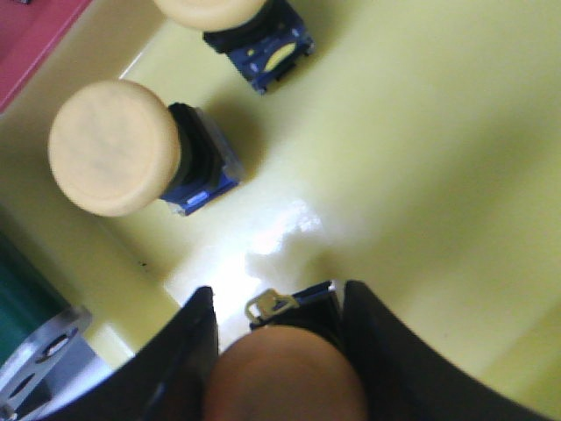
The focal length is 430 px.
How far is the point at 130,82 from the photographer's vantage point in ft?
0.41

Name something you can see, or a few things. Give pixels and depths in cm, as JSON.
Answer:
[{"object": "yellow button", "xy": [285, 378], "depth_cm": 8.6}, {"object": "red tray", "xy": [31, 36], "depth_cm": 17.7}, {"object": "yellow tray", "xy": [421, 132], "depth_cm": 18.1}]

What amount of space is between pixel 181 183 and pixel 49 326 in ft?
0.20

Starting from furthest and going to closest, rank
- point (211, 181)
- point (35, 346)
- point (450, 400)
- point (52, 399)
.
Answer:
point (52, 399), point (211, 181), point (35, 346), point (450, 400)

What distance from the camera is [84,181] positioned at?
0.401 ft

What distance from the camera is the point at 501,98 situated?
174 mm

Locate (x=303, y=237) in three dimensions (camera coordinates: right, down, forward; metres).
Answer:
(0.012, 0.016, 0.190)

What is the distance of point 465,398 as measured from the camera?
0.212 ft

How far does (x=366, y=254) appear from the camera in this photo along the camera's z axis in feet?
0.61

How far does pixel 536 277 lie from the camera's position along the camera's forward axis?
174 millimetres

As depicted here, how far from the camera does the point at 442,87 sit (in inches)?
7.03

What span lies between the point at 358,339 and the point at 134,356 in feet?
0.16

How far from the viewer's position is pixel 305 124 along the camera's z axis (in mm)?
189

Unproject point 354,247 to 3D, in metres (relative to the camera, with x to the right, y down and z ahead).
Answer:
(0.033, 0.020, 0.187)

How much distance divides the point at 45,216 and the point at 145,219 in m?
0.04

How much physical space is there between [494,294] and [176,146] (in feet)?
0.46

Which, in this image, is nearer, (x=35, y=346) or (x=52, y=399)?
(x=35, y=346)

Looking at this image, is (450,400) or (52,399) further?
(52,399)
